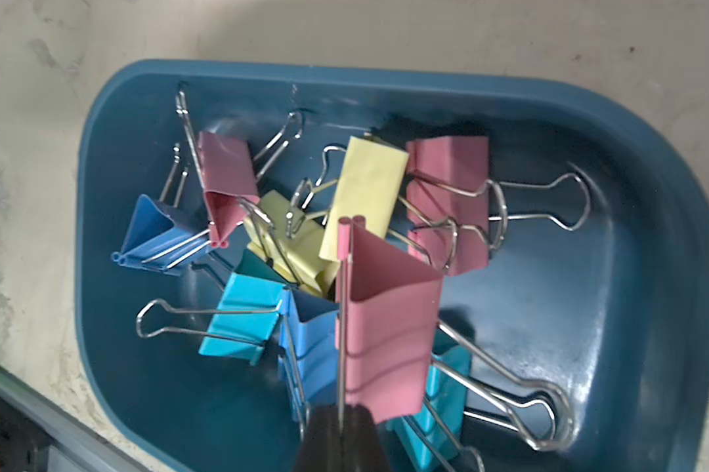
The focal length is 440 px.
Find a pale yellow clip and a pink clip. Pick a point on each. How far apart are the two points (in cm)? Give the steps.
Pale yellow clip: at (371, 172), depth ≈ 18.4 cm
Pink clip: at (450, 158), depth ≈ 17.4 cm
Offset in the image plane ≈ 3.0 cm
Depth offset = 18.4 - 17.4 = 1.0 cm
Straight-line distance = sqrt(offset in the image plane^2 + depth offset^2) = sqrt(3.0^2 + 1.0^2) = 3.2 cm
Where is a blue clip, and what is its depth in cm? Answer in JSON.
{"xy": [446, 393], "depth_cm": 18.9}
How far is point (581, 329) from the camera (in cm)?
17.7
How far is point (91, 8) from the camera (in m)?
0.31
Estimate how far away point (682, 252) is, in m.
0.11
